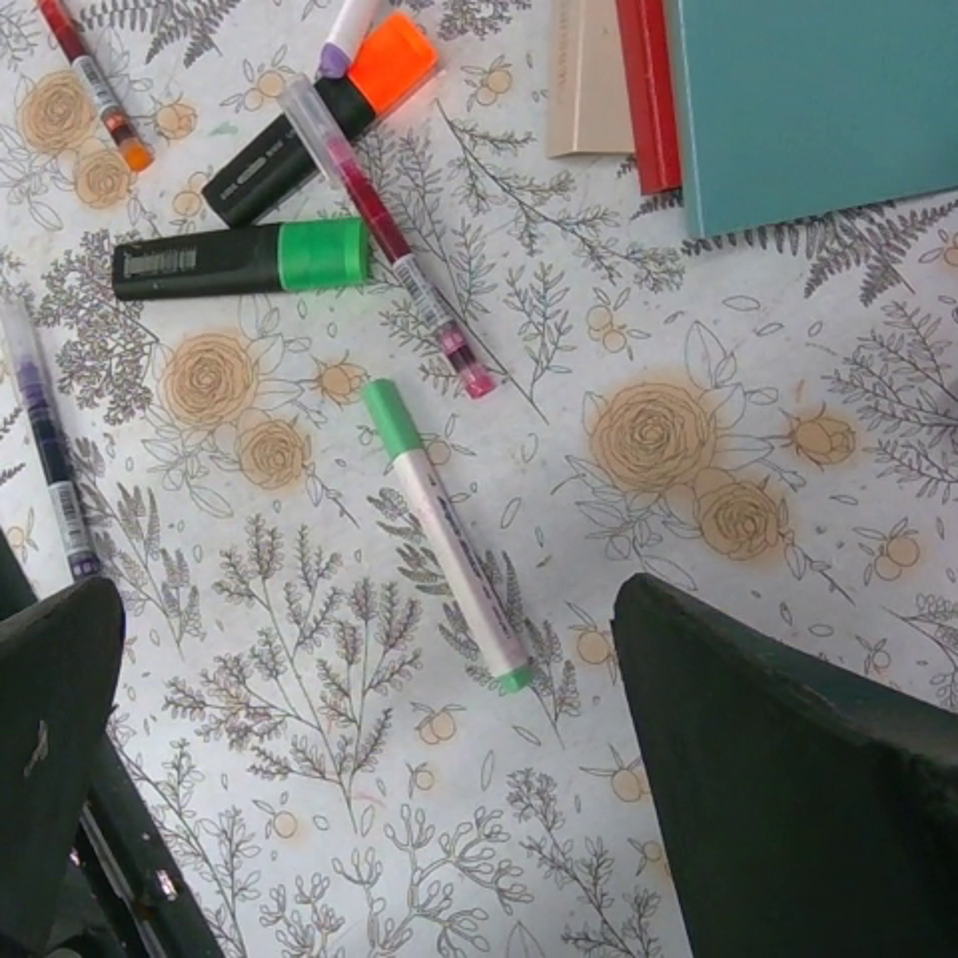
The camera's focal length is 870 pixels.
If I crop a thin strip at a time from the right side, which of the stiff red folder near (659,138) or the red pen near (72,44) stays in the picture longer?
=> the red pen
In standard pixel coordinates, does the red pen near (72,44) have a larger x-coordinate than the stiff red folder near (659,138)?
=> no
